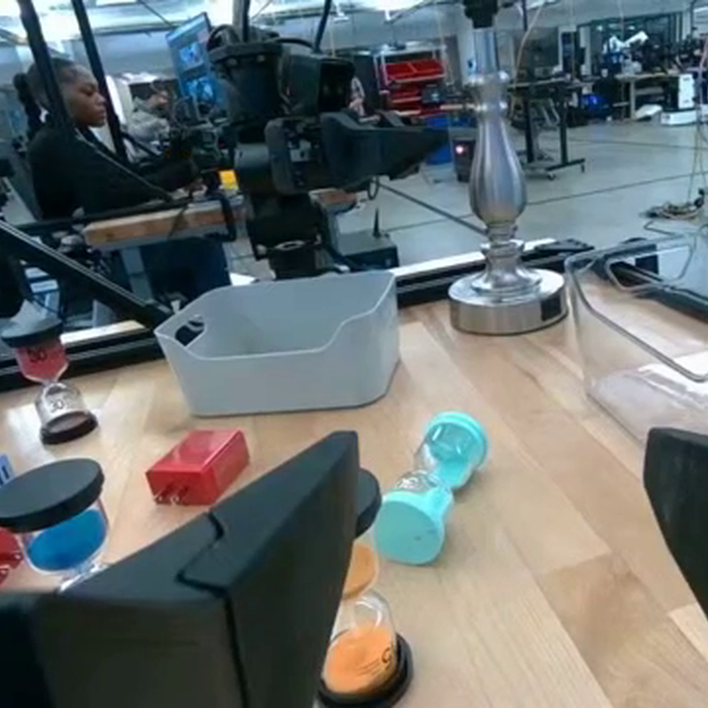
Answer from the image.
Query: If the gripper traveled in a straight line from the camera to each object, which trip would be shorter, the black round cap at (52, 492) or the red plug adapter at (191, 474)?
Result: The black round cap
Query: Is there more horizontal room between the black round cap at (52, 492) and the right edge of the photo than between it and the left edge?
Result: Yes
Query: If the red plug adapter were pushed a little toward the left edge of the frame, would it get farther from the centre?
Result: Yes
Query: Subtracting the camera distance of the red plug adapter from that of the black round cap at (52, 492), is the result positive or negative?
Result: Negative
